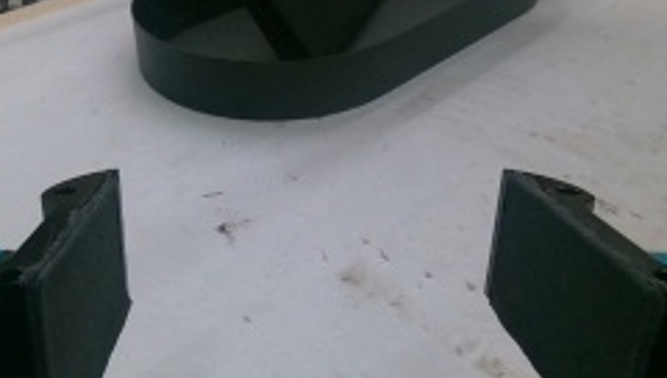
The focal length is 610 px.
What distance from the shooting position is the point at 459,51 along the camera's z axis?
0.349 meters

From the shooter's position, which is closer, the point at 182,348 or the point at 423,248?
the point at 182,348

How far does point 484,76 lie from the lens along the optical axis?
0.328m

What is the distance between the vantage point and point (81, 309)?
3.15 inches

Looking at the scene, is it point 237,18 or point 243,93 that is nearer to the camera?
point 243,93

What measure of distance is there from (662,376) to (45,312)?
0.248 feet

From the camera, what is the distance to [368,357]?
182 millimetres

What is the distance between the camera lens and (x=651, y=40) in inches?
14.50

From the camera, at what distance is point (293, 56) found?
304 mm

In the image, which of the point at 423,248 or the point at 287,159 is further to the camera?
the point at 287,159

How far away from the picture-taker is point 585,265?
0.291ft

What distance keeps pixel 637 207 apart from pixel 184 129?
0.191m

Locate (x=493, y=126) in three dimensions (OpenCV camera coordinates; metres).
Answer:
(0.072, -0.028, 0.288)

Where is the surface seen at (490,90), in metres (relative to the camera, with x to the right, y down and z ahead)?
(0.077, -0.049, 0.315)

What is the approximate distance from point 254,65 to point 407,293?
0.124m

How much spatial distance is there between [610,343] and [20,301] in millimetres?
75

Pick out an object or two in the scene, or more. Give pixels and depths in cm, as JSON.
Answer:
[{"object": "tray", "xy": [334, 93], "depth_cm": 28.4}]

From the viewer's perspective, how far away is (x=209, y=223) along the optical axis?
0.739 ft
